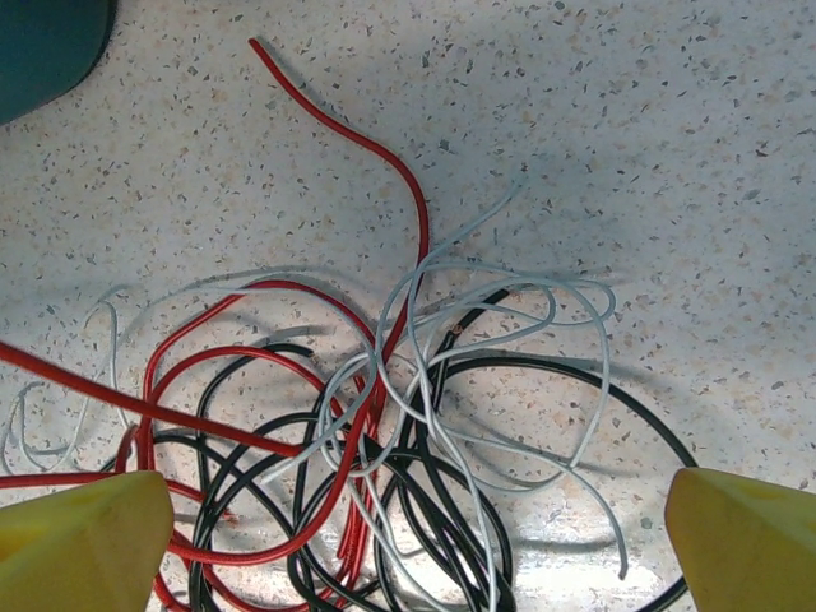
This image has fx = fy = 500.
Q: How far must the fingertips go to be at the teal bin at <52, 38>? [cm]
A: 21.6 cm
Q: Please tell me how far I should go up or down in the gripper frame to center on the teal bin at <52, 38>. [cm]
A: 8.2 cm up
